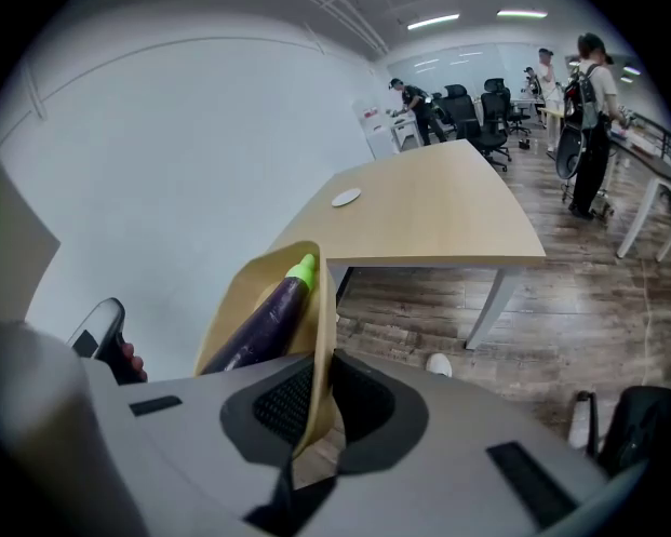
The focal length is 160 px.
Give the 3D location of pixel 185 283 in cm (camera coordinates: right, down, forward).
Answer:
(-58.7, 6.0, 49.9)

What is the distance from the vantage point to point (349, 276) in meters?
1.424

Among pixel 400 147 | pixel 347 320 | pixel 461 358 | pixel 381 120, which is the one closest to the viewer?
pixel 461 358

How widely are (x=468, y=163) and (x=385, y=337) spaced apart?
99.3 centimetres

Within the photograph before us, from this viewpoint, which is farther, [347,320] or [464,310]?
[347,320]

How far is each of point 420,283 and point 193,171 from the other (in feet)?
4.647

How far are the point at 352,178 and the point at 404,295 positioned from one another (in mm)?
840

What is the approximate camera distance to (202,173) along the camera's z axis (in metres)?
0.514

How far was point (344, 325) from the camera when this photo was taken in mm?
1132

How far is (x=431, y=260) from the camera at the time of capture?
0.334 metres

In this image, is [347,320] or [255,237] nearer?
[255,237]

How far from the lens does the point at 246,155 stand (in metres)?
0.661

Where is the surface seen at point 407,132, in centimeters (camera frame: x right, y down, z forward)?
(205.6, -382.5, 357.8)

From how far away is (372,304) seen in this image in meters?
1.147

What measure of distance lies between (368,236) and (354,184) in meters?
0.510

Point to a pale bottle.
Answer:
[579, 420]

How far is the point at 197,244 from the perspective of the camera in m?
0.534

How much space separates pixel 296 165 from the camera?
3.021 ft
